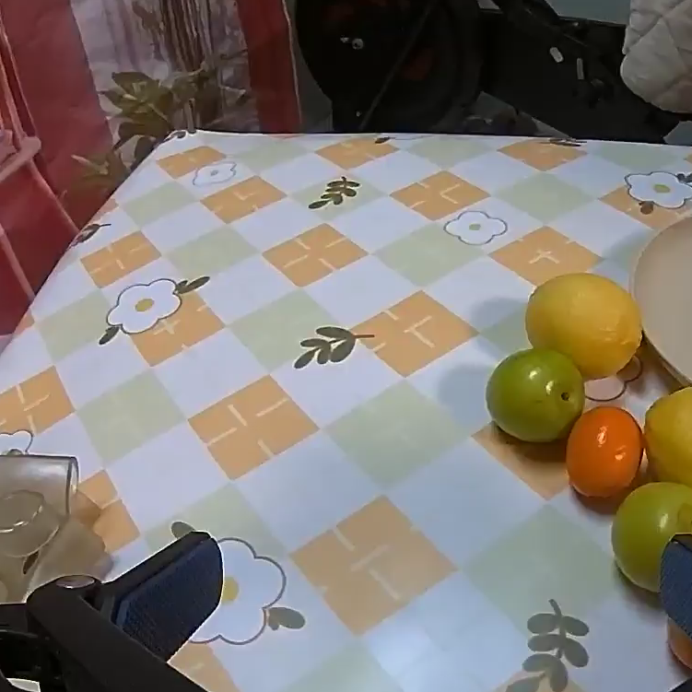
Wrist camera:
In this image, is the round green apple located at [533, 392] narrower than 0.03 m?
no
What width must the gripper clear to close on the yellow lemon located at [584, 318] in m?
0.061
need distance the exercise bike located at [416, 18] to the yellow lemon located at [584, 318]
Answer in m.
1.075
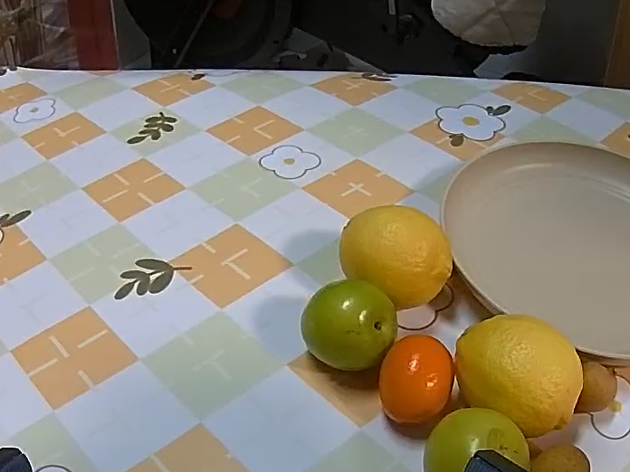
need distance the yellow lemon located at [398, 250] to the beige plate located at [565, 234]
Answer in m.
0.140
